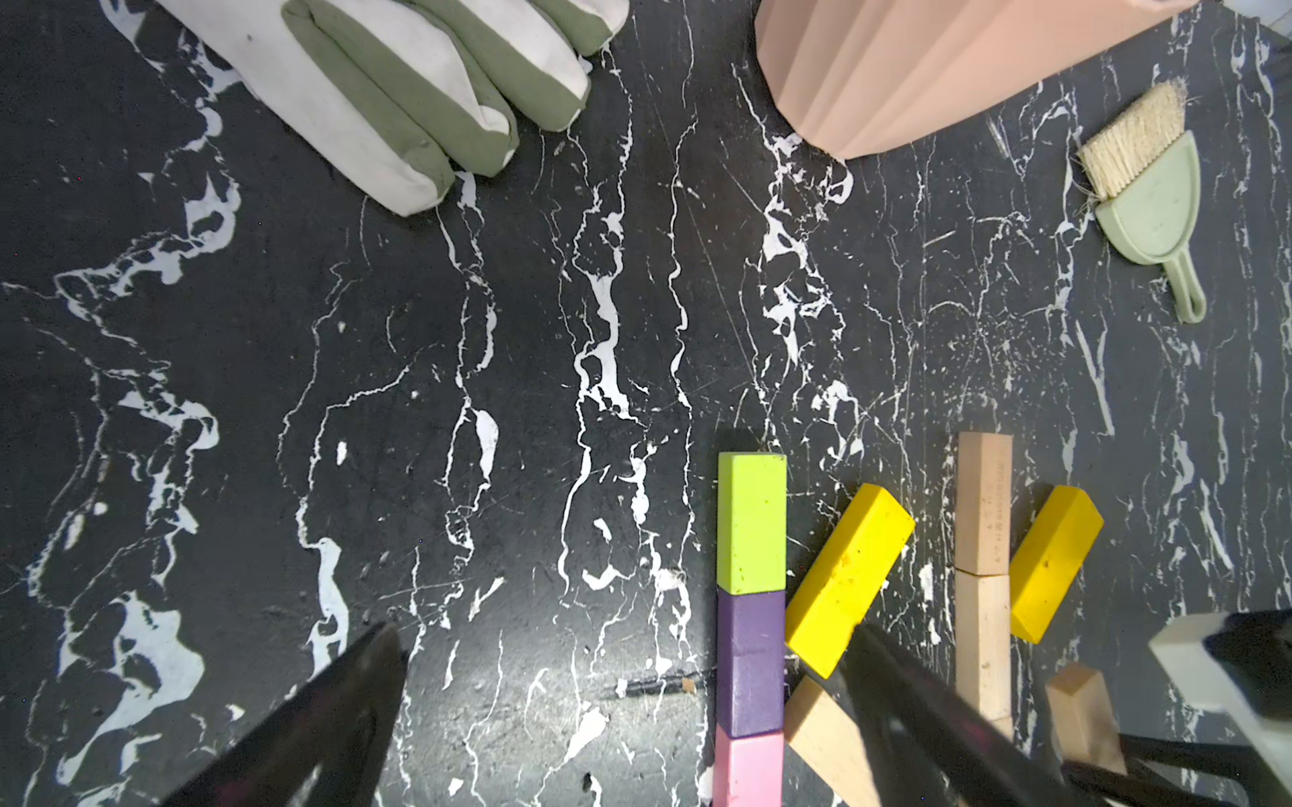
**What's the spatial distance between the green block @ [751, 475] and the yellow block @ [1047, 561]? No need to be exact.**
The Euclidean distance from the green block @ [751, 475] to the yellow block @ [1047, 561] measures 21 centimetres.

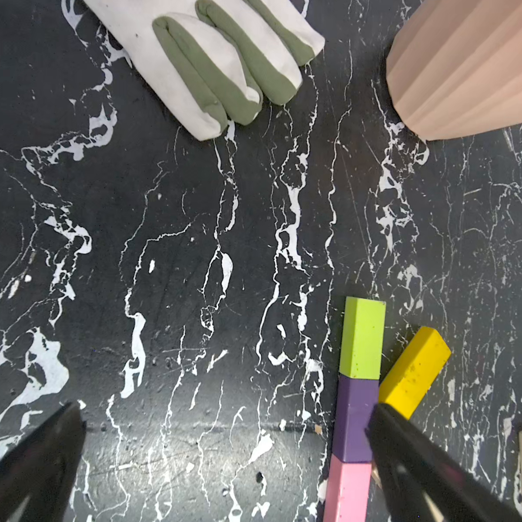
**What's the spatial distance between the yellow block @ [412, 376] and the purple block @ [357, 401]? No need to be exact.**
The Euclidean distance from the yellow block @ [412, 376] to the purple block @ [357, 401] measures 6 centimetres.

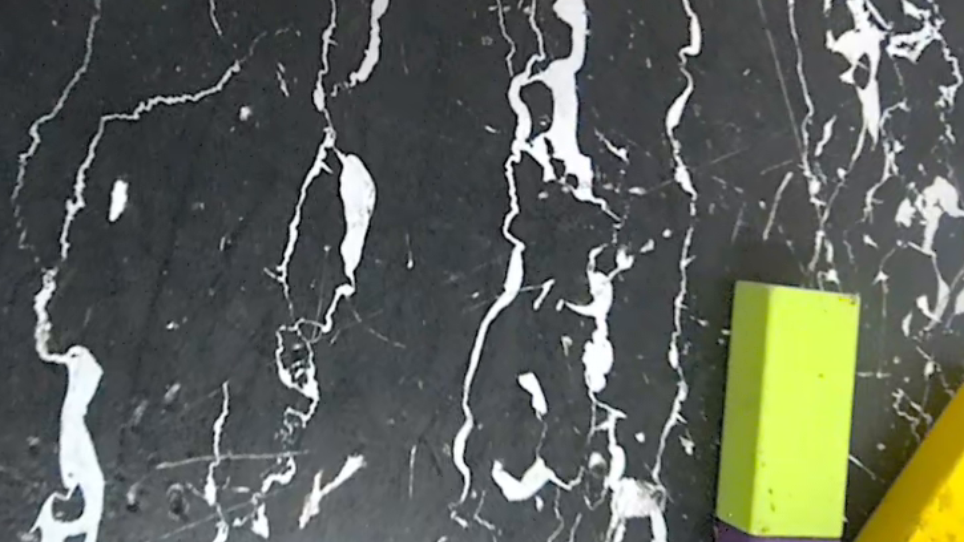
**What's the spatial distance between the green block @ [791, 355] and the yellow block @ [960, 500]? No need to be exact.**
The Euclidean distance from the green block @ [791, 355] to the yellow block @ [960, 500] measures 7 centimetres.

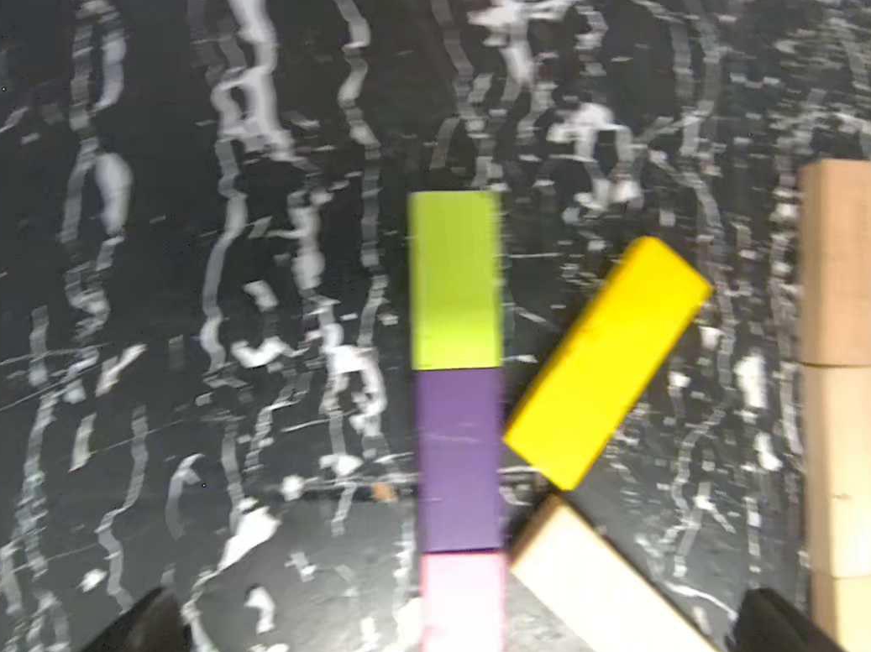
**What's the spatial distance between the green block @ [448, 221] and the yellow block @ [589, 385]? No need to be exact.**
The Euclidean distance from the green block @ [448, 221] to the yellow block @ [589, 385] measures 8 centimetres.

